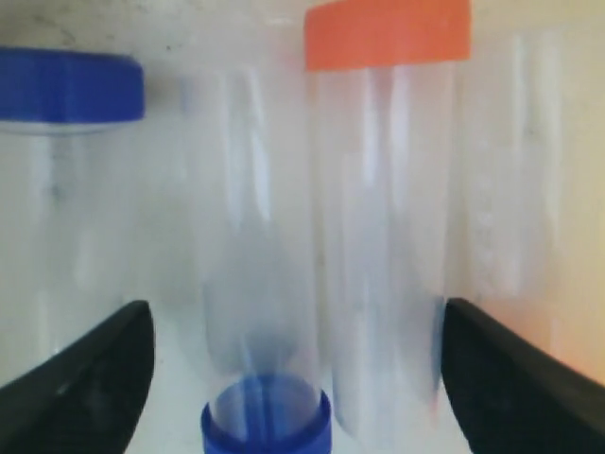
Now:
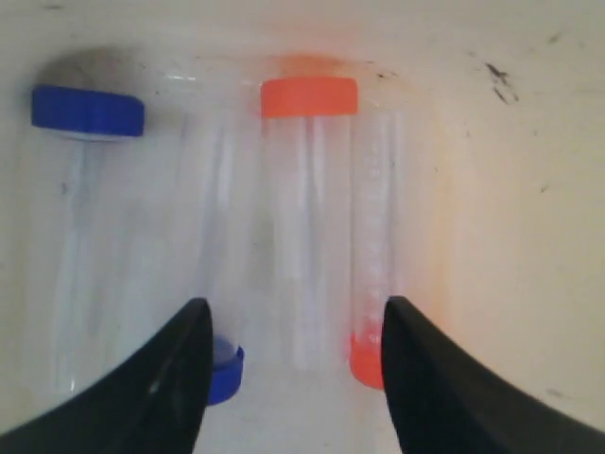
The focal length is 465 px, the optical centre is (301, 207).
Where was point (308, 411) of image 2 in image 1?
out of view
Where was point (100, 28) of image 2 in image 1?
out of view
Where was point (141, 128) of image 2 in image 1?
moved
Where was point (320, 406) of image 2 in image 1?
out of view
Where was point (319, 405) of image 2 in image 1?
out of view
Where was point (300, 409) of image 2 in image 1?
out of view
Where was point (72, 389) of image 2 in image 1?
hidden
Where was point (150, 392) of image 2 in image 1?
on the gripper
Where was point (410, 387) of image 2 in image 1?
on the gripper
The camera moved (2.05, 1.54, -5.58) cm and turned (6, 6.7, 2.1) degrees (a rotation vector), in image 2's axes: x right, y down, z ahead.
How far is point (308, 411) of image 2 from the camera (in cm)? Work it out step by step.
In image 1: out of view, so can't triangulate
Estimated depth ≈ 19.2 cm
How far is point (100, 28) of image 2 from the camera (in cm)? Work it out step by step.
In image 1: out of view, so can't triangulate
Estimated depth ≈ 15.1 cm
